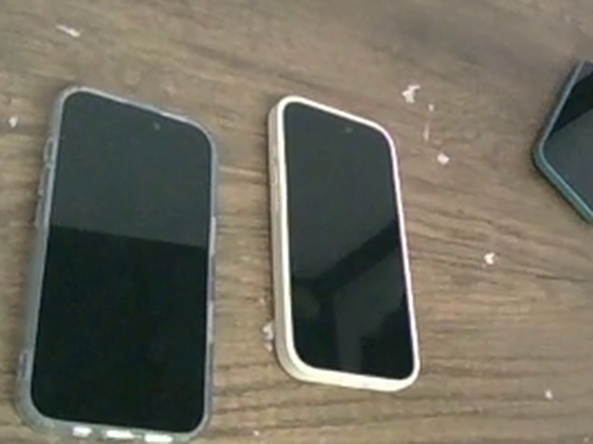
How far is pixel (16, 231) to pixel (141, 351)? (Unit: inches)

Straight line: 2.7 in.

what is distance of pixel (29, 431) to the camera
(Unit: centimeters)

Its depth is about 32.6 cm.

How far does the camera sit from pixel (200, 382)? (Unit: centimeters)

It's 36.0 cm away.

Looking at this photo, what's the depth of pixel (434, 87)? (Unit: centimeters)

Maybe 54.6 cm.

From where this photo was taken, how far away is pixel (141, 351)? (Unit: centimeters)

Maybe 35.2 cm.

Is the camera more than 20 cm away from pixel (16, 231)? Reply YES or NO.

YES

